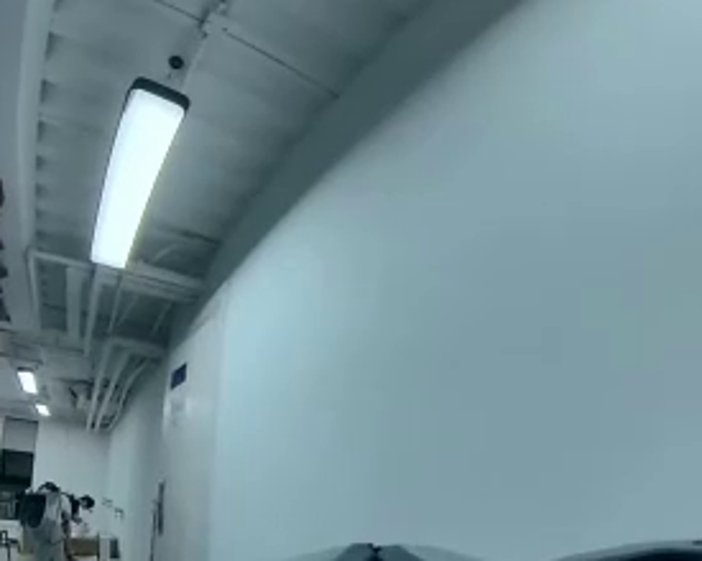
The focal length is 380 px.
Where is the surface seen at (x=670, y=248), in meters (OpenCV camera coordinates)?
(0.472, -0.069, 0.482)

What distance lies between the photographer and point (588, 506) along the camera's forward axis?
43.7 centimetres

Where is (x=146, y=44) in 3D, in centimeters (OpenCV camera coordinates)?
(-79.6, -95.8, 138.1)

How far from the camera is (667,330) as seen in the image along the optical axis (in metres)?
0.448

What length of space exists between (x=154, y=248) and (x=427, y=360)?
91.28 inches

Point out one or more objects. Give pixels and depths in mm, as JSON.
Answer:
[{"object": "ceiling lamp", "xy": [139, 169], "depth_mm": 1474}]

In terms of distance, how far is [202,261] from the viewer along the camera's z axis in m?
2.711

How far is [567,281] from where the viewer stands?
603 millimetres

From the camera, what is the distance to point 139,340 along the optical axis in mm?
3147

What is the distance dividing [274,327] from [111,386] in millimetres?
3946

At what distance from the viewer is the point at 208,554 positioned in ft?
4.524

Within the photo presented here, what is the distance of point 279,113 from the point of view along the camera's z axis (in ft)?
5.687

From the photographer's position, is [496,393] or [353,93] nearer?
[496,393]

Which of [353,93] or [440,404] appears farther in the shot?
[353,93]

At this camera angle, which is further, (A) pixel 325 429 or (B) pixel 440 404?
(A) pixel 325 429

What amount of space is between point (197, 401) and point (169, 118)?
1.388m

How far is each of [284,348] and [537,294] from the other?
908 mm

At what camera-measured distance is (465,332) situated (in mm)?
738
